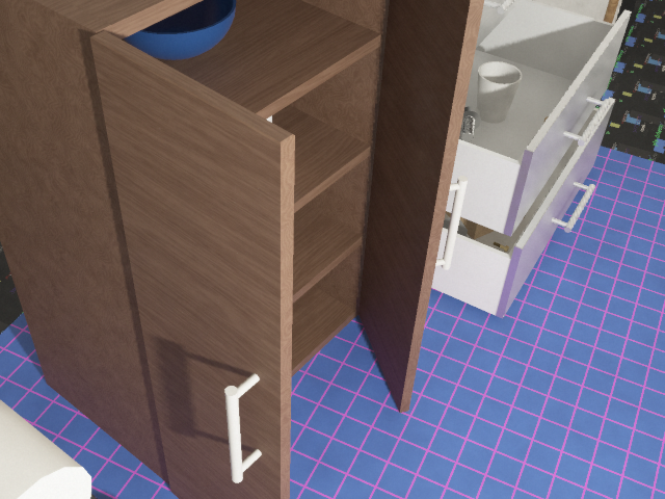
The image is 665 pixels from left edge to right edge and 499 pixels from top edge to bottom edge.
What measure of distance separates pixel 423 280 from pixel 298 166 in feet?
0.69

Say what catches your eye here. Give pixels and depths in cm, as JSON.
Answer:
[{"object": "cup", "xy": [497, 94], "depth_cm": 133.6}, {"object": "bowl", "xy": [183, 23], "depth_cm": 93.6}, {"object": "bolt", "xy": [470, 123], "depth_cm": 133.3}]

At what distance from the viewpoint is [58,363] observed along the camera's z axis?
1089 mm

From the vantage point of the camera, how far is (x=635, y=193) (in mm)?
1549

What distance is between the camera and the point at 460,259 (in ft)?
4.14

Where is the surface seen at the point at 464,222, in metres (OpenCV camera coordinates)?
(0.230, -0.046, 1.421)

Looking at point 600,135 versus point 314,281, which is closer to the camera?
point 314,281

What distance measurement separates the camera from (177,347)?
2.629 feet

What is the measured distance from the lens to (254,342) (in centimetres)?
68.8

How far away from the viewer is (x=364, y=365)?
1224mm

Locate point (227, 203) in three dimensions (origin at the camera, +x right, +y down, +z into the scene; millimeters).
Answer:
(-78, -34, 602)

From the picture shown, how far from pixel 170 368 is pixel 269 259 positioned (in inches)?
11.38

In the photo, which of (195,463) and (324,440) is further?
(324,440)

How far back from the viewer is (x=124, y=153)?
66.6cm

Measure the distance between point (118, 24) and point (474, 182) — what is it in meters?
0.65

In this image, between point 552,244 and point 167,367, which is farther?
point 552,244

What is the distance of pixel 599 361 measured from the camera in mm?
1249

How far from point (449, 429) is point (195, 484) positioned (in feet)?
1.21
